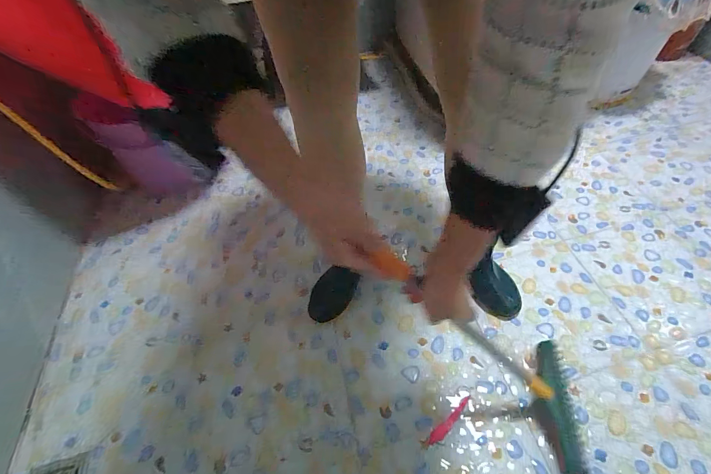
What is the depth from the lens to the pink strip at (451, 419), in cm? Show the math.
Opposite edges: (470, 398), (426, 445)
Actual size across the view ≈ 12.3 cm
Size in pixels = √((470 - 426)² + (445 - 398)²) = 64 px
Focal length ≈ 350 px
Distance = focal length · actual size / size in pixels = 350 · 12.3 / 64 = 67.3 cm
